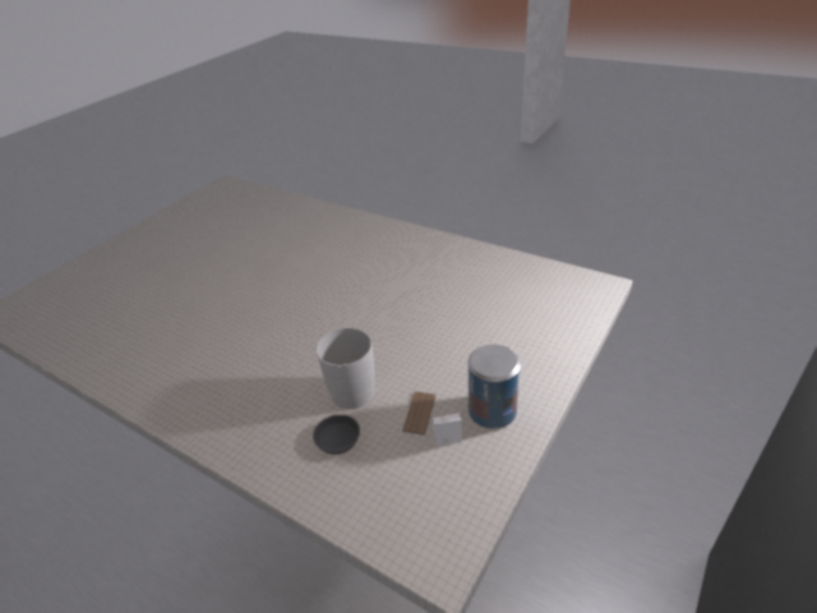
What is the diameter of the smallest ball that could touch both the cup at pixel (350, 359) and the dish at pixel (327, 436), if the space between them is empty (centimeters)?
2 cm
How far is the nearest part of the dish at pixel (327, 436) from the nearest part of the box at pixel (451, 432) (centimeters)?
11 cm
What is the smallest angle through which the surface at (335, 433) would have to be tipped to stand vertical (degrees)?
90 degrees
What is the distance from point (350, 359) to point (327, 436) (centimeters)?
13 cm
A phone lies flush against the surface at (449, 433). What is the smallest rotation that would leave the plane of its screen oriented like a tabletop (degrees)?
90 degrees
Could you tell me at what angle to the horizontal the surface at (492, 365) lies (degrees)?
0 degrees
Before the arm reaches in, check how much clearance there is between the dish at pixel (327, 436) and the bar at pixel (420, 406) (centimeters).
6 cm
